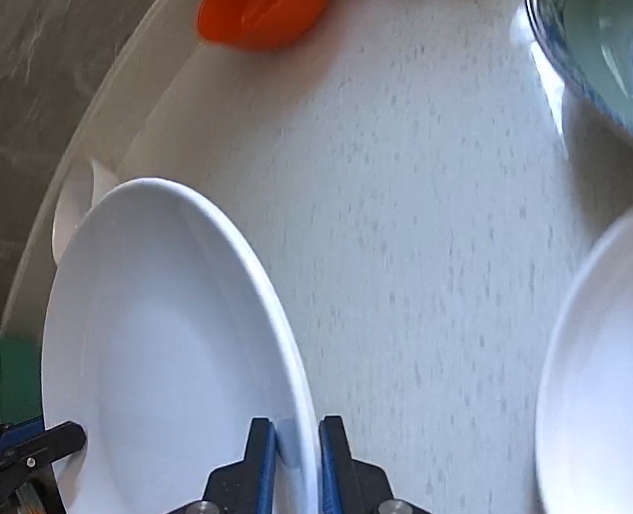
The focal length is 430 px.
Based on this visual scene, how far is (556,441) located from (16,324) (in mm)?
667

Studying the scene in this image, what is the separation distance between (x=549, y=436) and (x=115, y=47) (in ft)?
1.506

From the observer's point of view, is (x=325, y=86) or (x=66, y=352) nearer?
(x=66, y=352)

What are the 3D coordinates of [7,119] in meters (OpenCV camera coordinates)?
(-0.308, -0.154, 0.341)

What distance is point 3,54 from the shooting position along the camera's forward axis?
293mm

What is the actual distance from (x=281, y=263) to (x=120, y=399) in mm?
124

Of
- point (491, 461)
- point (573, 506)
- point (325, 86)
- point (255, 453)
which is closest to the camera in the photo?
point (255, 453)

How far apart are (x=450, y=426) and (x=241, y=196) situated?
0.204 m

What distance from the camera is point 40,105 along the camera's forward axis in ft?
1.164

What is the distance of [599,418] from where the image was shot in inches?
5.44

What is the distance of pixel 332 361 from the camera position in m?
0.223

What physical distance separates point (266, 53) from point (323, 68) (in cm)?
7.0

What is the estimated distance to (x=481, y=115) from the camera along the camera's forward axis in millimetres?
202

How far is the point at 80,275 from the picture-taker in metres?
0.198

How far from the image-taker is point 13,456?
0.169 m

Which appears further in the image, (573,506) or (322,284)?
(322,284)

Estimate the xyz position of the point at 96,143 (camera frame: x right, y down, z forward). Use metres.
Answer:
(-0.235, -0.131, 0.414)

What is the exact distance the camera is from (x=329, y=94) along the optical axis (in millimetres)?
267

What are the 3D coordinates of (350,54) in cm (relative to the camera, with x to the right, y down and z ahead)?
(2.4, -13.6, 26.4)

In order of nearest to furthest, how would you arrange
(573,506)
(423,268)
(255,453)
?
(255,453) < (573,506) < (423,268)

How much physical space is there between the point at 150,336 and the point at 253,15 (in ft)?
0.906

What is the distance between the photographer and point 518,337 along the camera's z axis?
17.0 centimetres
